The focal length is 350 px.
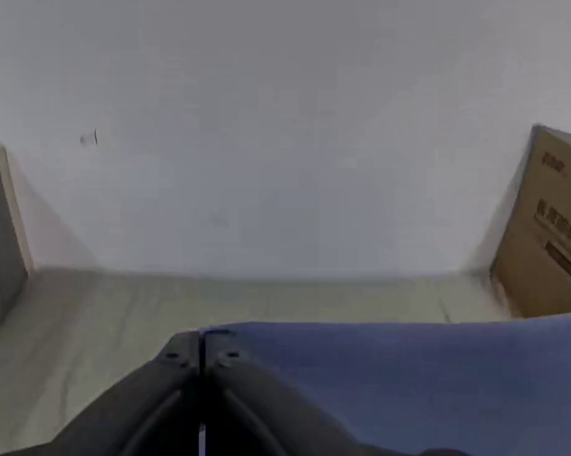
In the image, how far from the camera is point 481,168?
927 millimetres

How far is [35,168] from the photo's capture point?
74.2 cm

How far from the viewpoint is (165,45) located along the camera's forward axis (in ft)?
2.153

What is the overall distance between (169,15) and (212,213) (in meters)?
0.487

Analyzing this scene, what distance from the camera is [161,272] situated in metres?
0.950

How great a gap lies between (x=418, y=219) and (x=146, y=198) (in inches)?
29.16

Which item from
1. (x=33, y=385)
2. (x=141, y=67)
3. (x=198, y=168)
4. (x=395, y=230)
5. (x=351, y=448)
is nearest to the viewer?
(x=351, y=448)

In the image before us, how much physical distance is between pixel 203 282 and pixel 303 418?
2.977ft

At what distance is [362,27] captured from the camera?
698 millimetres

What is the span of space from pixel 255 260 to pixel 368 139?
43.5 centimetres

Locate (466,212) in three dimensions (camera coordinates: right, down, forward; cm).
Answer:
(54.3, -3.3, 99.2)

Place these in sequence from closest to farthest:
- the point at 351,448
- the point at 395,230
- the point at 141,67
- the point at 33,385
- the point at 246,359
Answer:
the point at 351,448
the point at 246,359
the point at 33,385
the point at 141,67
the point at 395,230

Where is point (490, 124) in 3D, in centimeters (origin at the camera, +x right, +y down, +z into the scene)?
(57.8, -25.9, 86.4)

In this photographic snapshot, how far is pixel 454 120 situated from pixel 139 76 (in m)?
0.784

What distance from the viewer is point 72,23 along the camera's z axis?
0.588 meters

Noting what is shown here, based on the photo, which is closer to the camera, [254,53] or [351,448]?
[351,448]

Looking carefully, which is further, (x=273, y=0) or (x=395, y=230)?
(x=395, y=230)

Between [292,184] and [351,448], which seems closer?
[351,448]

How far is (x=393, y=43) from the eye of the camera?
2.379ft

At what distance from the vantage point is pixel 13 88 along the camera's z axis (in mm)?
627

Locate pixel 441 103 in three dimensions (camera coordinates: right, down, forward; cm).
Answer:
(40.6, -29.5, 81.5)

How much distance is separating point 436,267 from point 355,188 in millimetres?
415

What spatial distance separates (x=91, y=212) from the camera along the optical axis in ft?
2.722
